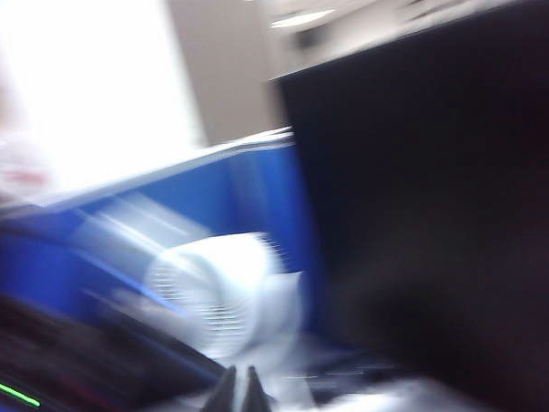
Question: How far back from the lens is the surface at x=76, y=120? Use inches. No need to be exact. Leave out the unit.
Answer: 67

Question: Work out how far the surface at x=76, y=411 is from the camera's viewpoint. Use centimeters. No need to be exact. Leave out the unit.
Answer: 21

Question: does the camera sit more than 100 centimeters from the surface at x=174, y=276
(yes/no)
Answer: No

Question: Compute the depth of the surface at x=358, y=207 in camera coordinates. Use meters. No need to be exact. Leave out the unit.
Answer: 0.44

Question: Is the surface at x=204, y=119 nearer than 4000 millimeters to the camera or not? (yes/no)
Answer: Yes

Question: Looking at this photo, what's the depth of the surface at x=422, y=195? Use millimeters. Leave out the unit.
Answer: 366

